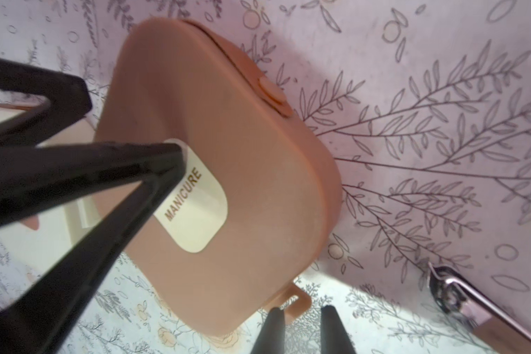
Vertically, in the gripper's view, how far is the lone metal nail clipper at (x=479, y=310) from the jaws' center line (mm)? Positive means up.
+16
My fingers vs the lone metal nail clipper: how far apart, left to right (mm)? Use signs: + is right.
+61
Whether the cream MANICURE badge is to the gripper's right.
No
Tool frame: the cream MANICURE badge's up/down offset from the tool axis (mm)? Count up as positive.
+37
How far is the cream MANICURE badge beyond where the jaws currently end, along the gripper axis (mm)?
22
